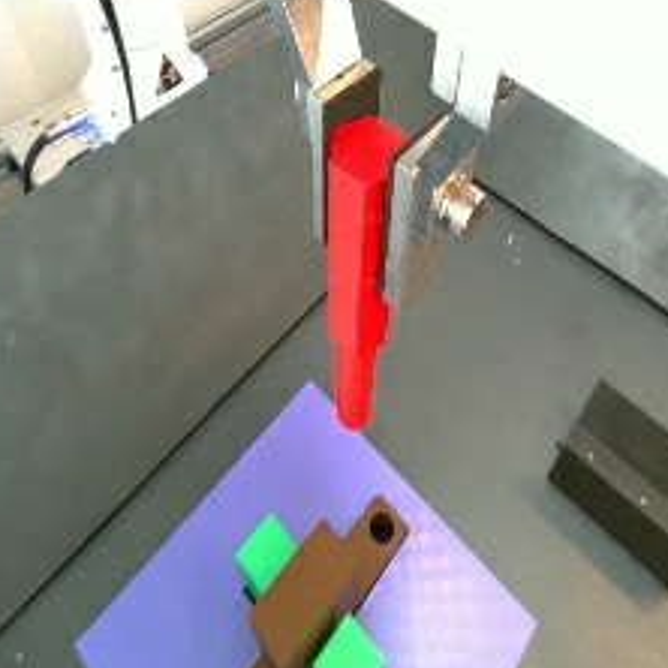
> Find the depth of the board located at (326, 597).
25.9 cm
> dist the spot at pixel (618, 37) to the board located at (326, 597)?
24.5 cm
> Work out how far the spot at pixel (10, 112) is from the camera's viewpoint.
78.4 cm
> The spot at pixel (618, 37) and the spot at pixel (504, 173): how much farther off is the second one?
55.7 cm
> I need to know: is the purple slab located at (464, 603) nearer the camera than the spot at pixel (145, 64) is? True or false?
true
> Give me the direct distance from the spot at pixel (176, 365) to the fixture located at (645, 482).
44.4 cm
> How far is the spot at pixel (501, 314) away from the purple slab located at (464, 603)?
27.4 cm
> Less than 20 cm between the lens and the fixture located at (645, 482)? True or false?
false
